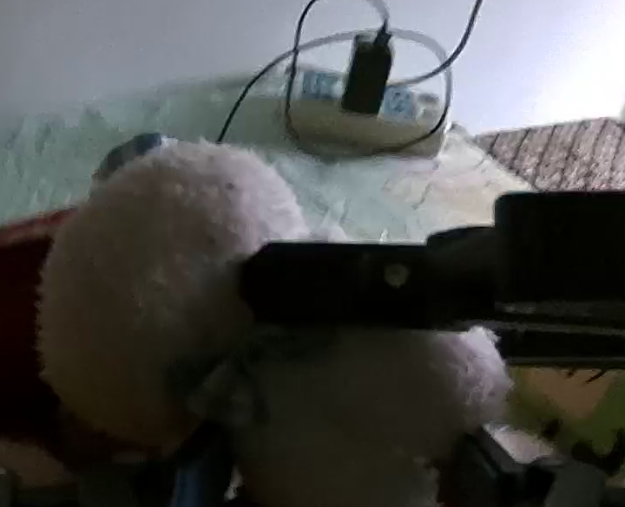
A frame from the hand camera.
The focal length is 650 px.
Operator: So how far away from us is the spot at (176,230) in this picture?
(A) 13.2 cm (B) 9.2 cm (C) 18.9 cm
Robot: (A)
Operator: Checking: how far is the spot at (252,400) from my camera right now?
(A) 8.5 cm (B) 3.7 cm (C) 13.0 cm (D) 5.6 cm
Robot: (C)
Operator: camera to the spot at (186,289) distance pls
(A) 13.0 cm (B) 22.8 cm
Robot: (A)
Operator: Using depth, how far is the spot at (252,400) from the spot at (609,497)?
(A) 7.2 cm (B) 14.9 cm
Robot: (A)
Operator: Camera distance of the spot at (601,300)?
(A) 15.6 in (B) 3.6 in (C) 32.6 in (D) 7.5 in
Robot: (B)
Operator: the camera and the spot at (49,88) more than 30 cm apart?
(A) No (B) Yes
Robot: (B)
